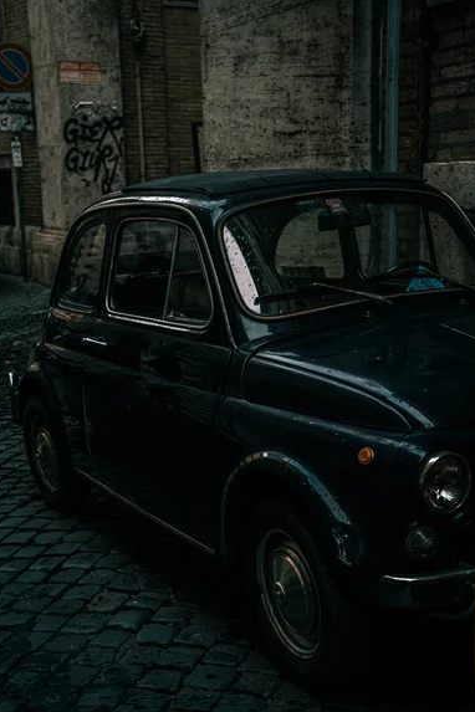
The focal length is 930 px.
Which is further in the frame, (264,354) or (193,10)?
(193,10)

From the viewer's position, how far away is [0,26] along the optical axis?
17803 mm

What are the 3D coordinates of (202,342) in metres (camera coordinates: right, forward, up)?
(-0.14, 3.75, 0.06)

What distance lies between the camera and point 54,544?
4868 mm

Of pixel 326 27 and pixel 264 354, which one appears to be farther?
pixel 326 27

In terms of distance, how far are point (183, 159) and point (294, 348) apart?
14648 mm

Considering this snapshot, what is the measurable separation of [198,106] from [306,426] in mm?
15267

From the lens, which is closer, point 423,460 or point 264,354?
point 423,460

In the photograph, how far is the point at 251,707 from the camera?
10.5 ft

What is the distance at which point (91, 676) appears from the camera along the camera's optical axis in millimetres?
3479

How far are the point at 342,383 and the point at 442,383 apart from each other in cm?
32

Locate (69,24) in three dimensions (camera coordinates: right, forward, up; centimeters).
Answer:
(-279, 1537, 549)

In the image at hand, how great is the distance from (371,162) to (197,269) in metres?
5.60

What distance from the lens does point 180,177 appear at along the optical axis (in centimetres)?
455

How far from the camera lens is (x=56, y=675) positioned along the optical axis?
3499 mm

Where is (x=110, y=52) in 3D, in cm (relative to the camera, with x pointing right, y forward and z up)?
(-218, 1592, 520)

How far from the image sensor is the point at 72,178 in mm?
15794

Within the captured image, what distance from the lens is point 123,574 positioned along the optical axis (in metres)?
4.42

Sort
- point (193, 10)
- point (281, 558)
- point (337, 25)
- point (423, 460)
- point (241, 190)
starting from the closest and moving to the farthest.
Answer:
point (423, 460) → point (281, 558) → point (241, 190) → point (337, 25) → point (193, 10)

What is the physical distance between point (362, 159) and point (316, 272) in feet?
17.9

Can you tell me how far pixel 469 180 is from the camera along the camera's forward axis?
7619mm

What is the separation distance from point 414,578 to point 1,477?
3.83 metres

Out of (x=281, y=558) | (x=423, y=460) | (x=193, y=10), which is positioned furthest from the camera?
(x=193, y=10)
